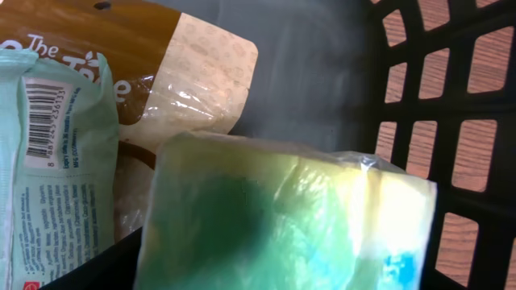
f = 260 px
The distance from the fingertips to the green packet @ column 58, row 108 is 0.081 m.
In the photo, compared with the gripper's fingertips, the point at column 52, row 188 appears higher.
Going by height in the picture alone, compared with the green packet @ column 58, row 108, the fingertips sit lower.
